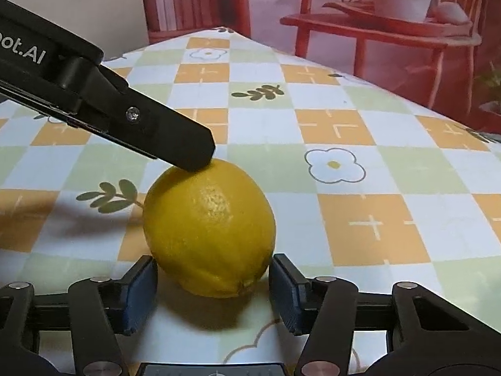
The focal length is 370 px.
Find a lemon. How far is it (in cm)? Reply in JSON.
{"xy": [208, 221], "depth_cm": 12.4}
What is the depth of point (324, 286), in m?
0.098
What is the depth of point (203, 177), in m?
0.132
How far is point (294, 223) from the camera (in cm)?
20.0
